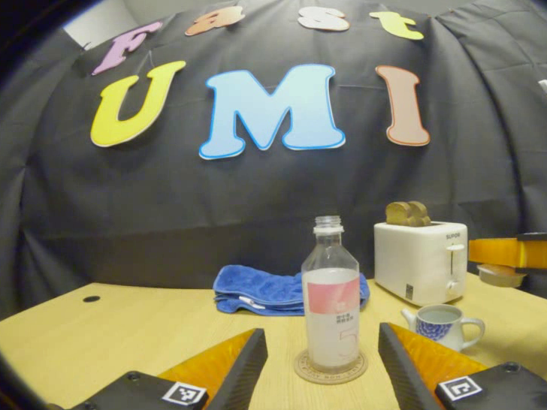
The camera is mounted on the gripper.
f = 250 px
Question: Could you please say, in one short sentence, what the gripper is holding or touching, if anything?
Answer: The gripper is not holding anything.

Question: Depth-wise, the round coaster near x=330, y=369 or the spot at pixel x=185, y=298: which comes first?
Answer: The round coaster near x=330, y=369, I think.

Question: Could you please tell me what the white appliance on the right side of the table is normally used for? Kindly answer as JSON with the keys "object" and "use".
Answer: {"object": "toaster", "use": "toasting slices of bread"}

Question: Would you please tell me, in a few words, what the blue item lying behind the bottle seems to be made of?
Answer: Soft fabric, like terry cloth

